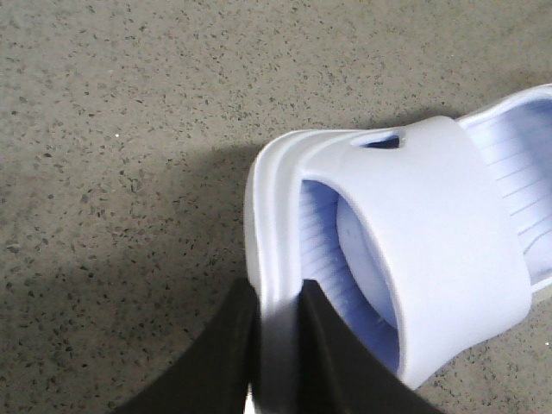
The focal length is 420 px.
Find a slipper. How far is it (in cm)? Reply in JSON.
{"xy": [418, 223], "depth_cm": 15.5}
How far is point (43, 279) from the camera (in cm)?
17.6
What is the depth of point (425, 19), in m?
0.368
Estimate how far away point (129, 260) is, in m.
0.194
